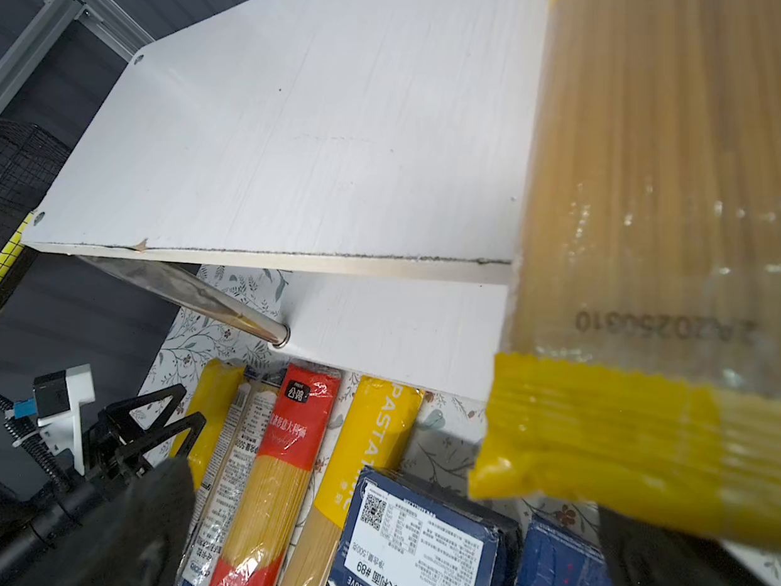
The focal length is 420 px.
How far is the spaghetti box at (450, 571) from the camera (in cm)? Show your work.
Actual span: about 15.0 cm
Edges: (338, 546), (511, 585)
Span in pixels = sqrt((511 - 338)^2 + (585 - 546)^2) = 177 px
Distance from the camera = focal length * actual span / span in pixels = 420 * 15.0 / 177 = 35.6 cm
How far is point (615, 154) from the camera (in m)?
0.09
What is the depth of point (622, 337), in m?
0.07
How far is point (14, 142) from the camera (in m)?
0.60
